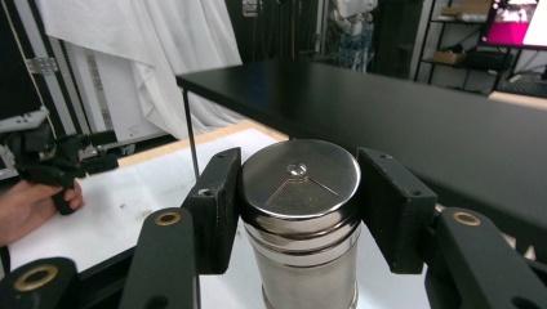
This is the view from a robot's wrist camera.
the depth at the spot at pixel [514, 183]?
The camera is 152 millimeters from the spot at pixel [514, 183].
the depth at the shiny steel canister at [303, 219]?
The camera is 69 millimeters from the shiny steel canister at [303, 219].
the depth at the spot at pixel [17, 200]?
The camera is 379 millimeters from the spot at pixel [17, 200].
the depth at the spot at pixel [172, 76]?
The camera is 1766 millimeters from the spot at pixel [172, 76].
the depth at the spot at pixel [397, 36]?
The camera is 2134 millimeters from the spot at pixel [397, 36].
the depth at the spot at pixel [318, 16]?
The camera is 2380 millimeters from the spot at pixel [318, 16].
